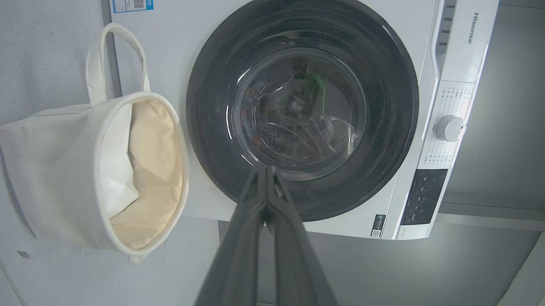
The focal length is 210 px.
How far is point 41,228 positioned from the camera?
316mm

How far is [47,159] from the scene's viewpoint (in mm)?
265

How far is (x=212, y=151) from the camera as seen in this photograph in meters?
0.48

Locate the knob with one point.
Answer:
(449, 127)

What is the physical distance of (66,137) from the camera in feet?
0.86

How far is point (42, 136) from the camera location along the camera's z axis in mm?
262
